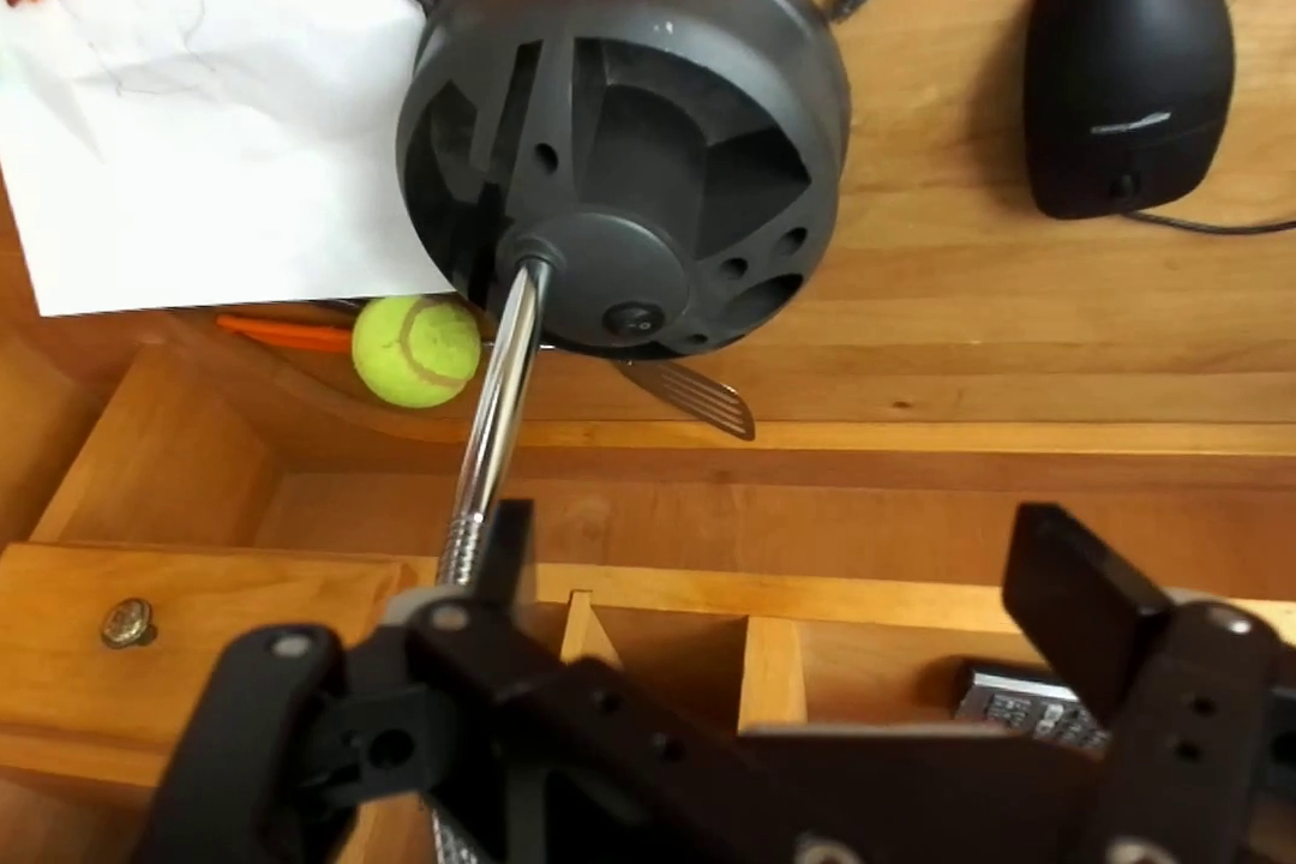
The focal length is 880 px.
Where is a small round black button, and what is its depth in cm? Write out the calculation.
Location: (633, 319)
Edges: (603, 321), (664, 321)
Size in the image = 664 − 603 = 61 px
True size ≈ 2.2 cm
Distance = focal length × true size ÷ size in the image = 880 × 2.2 ÷ 61 = 31.7 cm
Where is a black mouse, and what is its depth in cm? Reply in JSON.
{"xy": [1131, 108], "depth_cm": 28.1}
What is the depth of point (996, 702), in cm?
32.9
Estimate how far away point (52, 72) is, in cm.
37.5
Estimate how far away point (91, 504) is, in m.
0.463
